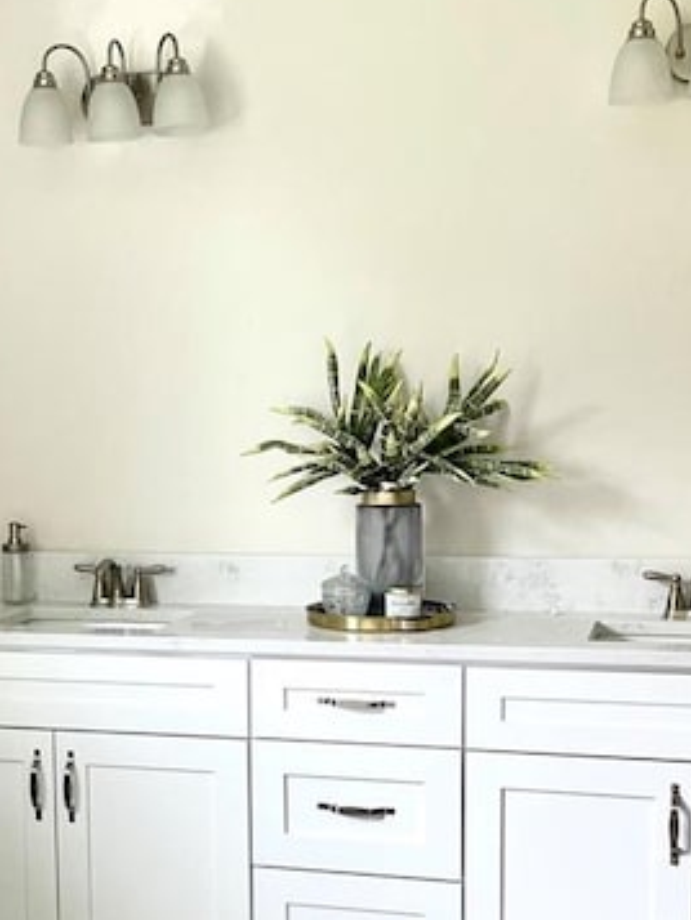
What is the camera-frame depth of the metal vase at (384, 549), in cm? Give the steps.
Opposite edges: (383, 490), (384, 609)
True span parallel to the image plane ≈ 24.4 cm
Apparent span = √((384 − 383)² + (609 − 490)²) = 119 px
Focal length ≈ 1610 px
Distance from the camera = focal length × true span / apparent span = 1610 × 24.4 / 119 = 330.1 cm
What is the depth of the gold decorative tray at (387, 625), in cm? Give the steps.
Opposite edges: (305, 619), (456, 618)
True span parallel to the image plane ≈ 29.7 cm
Apparent span = √((456 − 305)² + (619 − 618)²) = 151 px
Distance from the camera = focal length × true span / apparent span = 1610 × 29.7 / 151 = 316.7 cm
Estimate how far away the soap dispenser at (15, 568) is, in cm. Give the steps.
Opposite edges: (17, 521), (17, 606)
True span parallel to the image plane ≈ 19.7 cm
Apparent span = 606 − 521 = 85 px
Distance from the camera = focal length × true span / apparent span = 1610 × 19.7 / 85 = 373.1 cm
